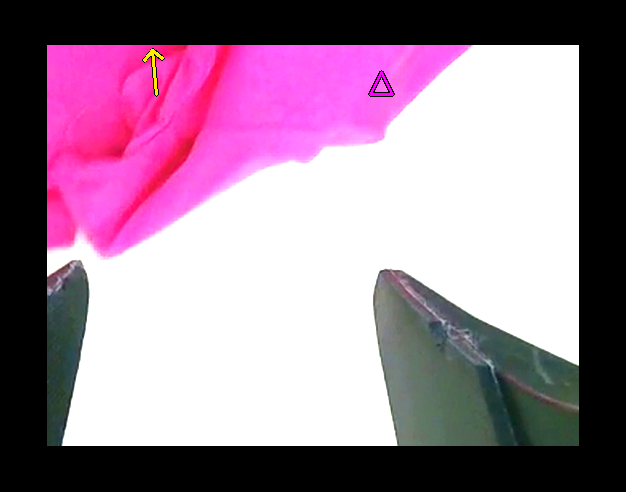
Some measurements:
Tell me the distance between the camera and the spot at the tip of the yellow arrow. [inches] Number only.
11.5
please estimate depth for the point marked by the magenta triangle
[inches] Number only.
12.0
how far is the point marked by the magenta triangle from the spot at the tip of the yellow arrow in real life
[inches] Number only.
4.4
